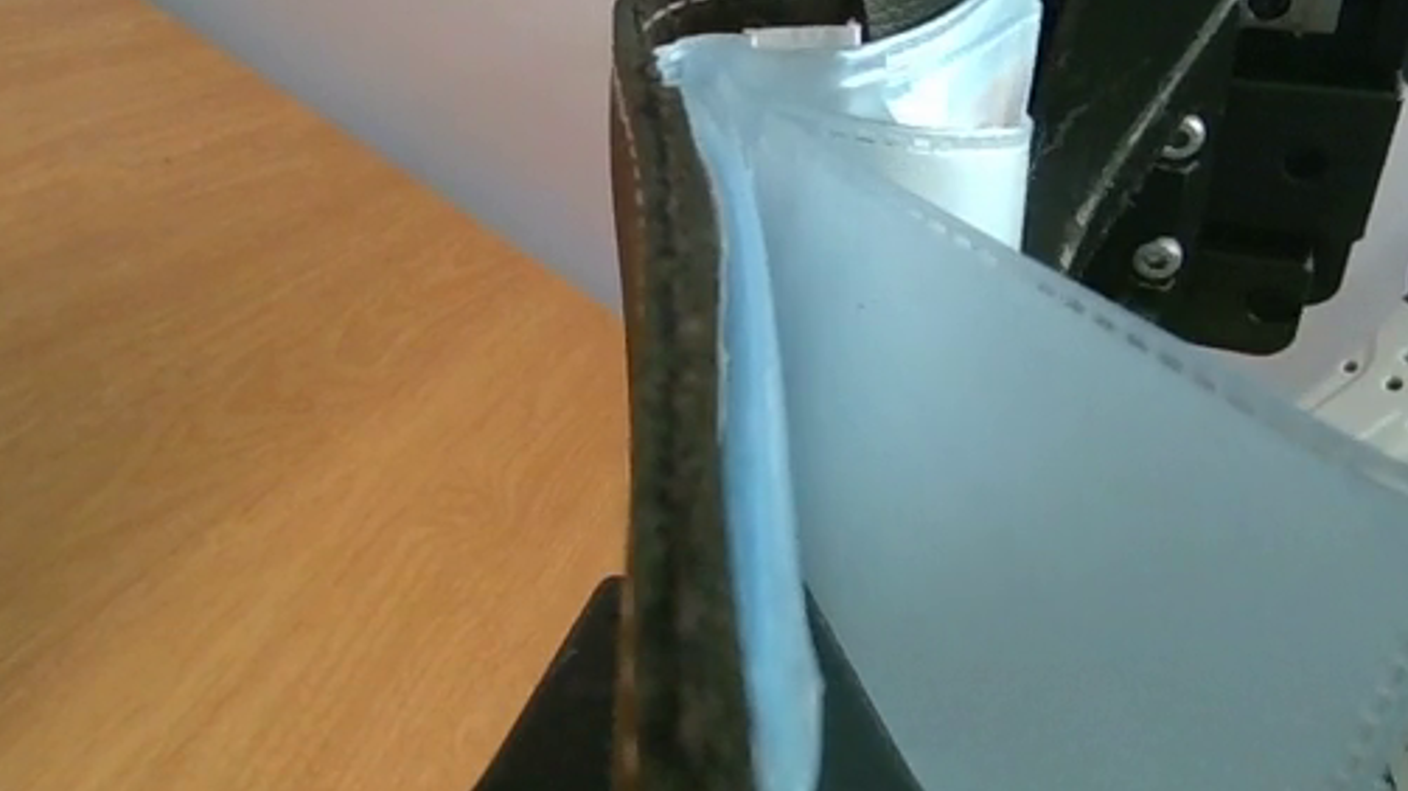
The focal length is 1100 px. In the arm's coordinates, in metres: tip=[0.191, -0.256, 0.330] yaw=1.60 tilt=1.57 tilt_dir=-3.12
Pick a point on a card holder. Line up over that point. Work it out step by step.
Card holder: pixel (1134, 615)
Going straight down, the gripper lands: below the picture
Error right in the picture: about 0.031 m
Error up in the picture: about -0.001 m
Picture right, in the arm's axes = (cos(yaw), sin(yaw)) = (cos(1.60), sin(1.60)) = (-0.029, 1.000)
Picture up, in the arm's axes = (-sin(yaw), cos(yaw)) = (-1.000, -0.029)
Move = error right * picture right + error up * picture up = 0.031 * (-0.029, 1.000) + (-0.001) * (-1.000, -0.029) = (0.000, 0.031) m
Goal = tip + move = (0.191, -0.256) + (0.000, 0.031) = (0.191, -0.225) m
Distance to move = sqrt(0.000^2 + 0.031^2) = 0.031 m
Lined up to begin with (within 0.02 m)? 0.031 >= 0.02, so no
